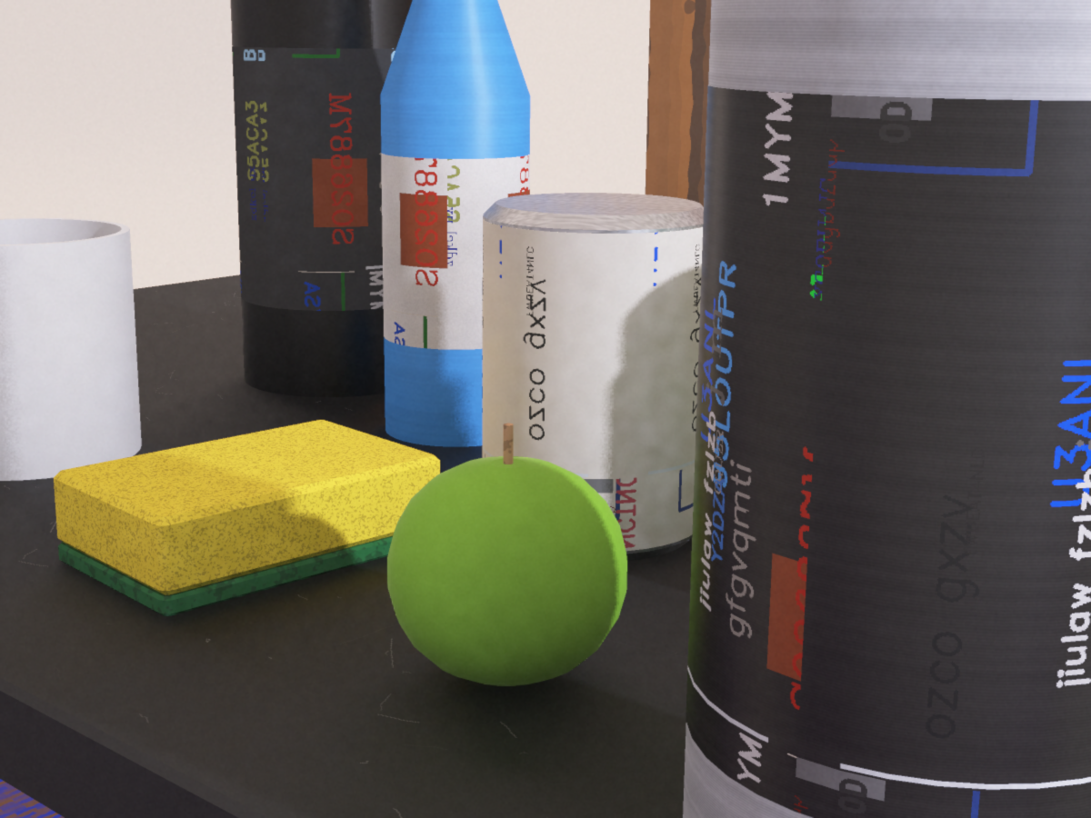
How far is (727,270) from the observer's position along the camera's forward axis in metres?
0.250

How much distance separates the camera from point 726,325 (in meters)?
0.252

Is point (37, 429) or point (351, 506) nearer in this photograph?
point (351, 506)

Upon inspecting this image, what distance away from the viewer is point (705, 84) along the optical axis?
1331 millimetres

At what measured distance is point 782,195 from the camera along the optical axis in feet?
0.773

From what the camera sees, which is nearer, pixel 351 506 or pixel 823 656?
pixel 823 656

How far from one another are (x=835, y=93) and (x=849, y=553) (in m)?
0.070

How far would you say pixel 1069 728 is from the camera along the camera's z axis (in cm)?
23.9

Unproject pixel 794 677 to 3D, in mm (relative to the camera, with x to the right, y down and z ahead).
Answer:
(40, 43, 249)

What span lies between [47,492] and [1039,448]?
41.7 cm

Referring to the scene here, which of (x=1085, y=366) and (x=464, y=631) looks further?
(x=464, y=631)

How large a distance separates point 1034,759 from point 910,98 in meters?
0.103

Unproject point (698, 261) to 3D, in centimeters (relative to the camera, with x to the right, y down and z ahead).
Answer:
(4.7, -4.6, 47.9)

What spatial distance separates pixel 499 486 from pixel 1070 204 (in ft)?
0.618

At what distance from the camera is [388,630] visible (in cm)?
43.3

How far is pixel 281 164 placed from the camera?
68.4cm

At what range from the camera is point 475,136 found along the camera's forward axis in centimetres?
59.6
